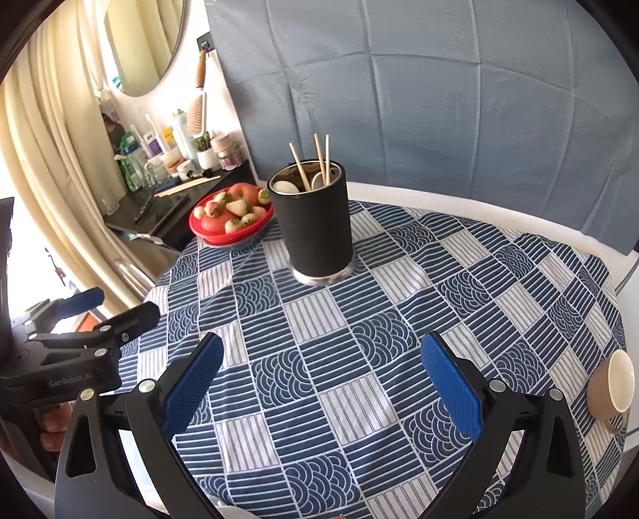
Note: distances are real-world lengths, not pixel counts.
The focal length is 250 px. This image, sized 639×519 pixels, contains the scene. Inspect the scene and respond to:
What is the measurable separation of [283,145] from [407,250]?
405 millimetres

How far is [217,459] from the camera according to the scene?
216mm

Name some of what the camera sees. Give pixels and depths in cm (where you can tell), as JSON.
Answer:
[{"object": "holder", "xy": [316, 228], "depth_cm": 31.5}, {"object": "tan cup", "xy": [613, 385]}]

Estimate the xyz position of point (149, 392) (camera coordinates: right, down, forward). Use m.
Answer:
(-0.059, 0.044, 0.062)

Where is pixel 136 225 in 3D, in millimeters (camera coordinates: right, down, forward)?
(-508, -112, 542)

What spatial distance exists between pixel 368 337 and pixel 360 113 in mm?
425

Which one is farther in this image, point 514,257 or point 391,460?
point 514,257

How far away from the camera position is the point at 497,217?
1.394 feet

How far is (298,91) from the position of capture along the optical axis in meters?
0.44

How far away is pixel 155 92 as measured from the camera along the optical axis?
1.765 ft

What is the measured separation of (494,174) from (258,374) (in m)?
0.56

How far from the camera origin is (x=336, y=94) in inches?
16.37

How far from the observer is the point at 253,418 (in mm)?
256

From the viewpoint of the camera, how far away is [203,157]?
1.992ft

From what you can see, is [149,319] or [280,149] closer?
[149,319]

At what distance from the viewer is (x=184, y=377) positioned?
76 mm

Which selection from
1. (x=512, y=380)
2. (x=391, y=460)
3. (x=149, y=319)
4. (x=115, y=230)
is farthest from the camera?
(x=115, y=230)

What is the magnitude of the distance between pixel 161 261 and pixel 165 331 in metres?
0.83
